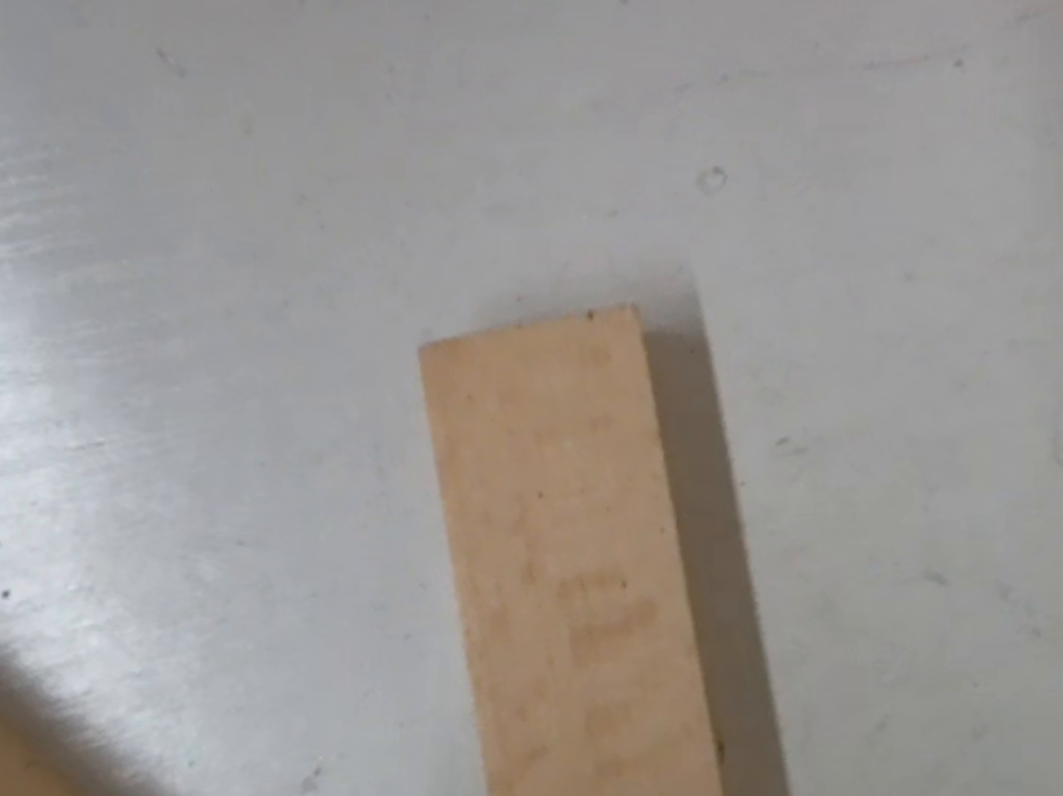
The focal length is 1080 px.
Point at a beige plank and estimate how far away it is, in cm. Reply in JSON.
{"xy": [599, 742], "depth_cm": 11.4}
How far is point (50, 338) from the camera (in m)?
0.127
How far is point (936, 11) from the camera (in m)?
0.132
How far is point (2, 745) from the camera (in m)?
0.120
